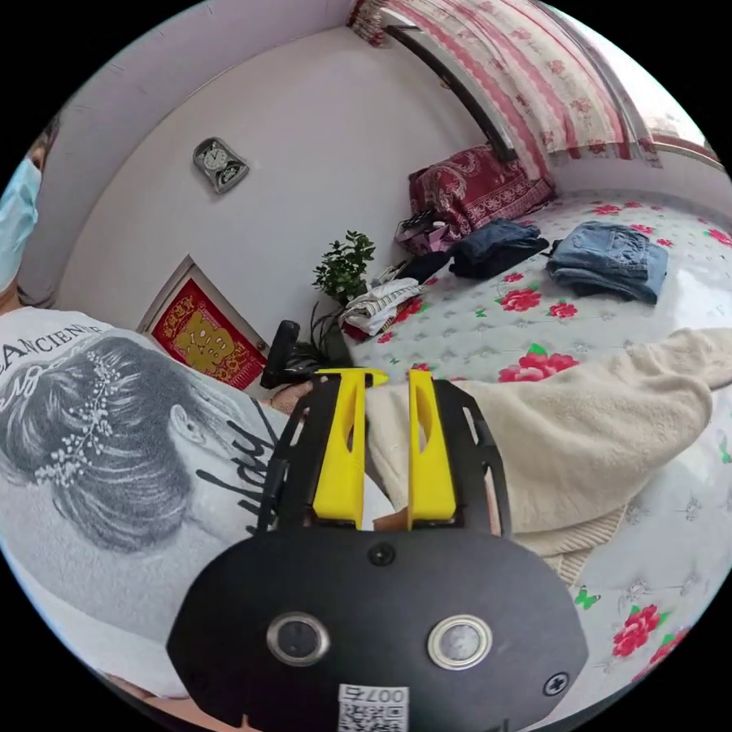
Query: distance the spot at pixel <226, 321> and the spot at pixel <369, 316>
Report lengths in mm. Leave out the unit.
Result: 1730
Query: How far does the camera sit from the spot at pixel <226, 321> (mm)? Leave out the unit.
Result: 2040
Query: Quick one: the spot at pixel <376, 543> or the spot at pixel <418, 321>, which is farther out from the camera?
Result: spot at pixel <418, 321>
Query: From the camera, how far is the spot at pixel <523, 220> (mm)? Leave out the unit.
Result: 1231
Query: Which has the larger depth value, the spot at pixel <477, 347> or the spot at pixel <456, 331>?
Result: spot at pixel <456, 331>
Query: What's the distance from my viewpoint to the spot at pixel <369, 316> (mm)? Leave out the unit.
Result: 1078
